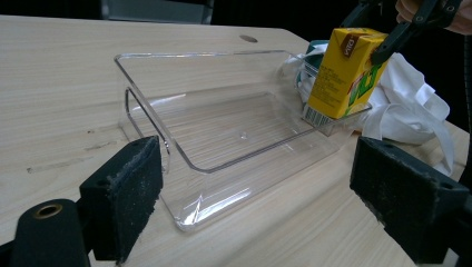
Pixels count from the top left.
Can u tell how long the yellow juice carton at pixel (347,76) is
Give it in centimetres.
9.5 centimeters
teleop here, will the yellow juice carton at pixel (347,76) fit between the pads at 10 centimeters open? (yes/no)
Yes
Tell me the distance from the viewpoint to the yellow juice carton at pixel (347,76). Give it in centimetres.
23.7 centimeters
For the log: distance between the yellow juice carton at pixel (347,76) and the tray at pixel (214,100), in centimetres?
18.7 centimeters
distance from camera to the tray at pixel (214,100), in centimetres?
35.9 centimeters
